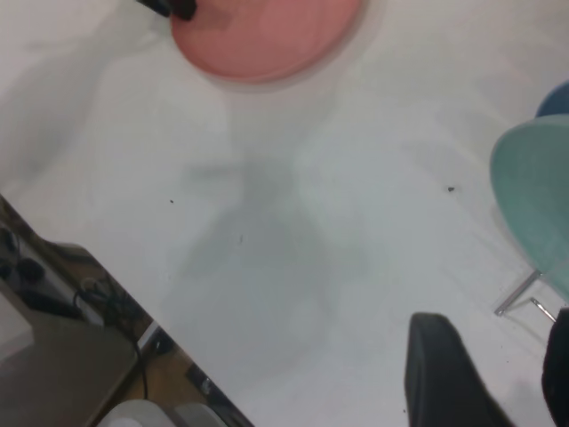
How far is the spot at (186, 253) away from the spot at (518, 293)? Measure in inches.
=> 11.0 inches
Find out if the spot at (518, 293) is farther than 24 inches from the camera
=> Nope
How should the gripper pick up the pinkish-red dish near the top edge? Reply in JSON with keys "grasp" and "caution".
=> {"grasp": "pinch the rim, with one finger inside and one outside", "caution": "close gently and keep it level so it doesn't tip or slide"}
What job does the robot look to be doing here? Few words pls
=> Probably sorting or moving tableware.
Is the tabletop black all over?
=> No, it's white.
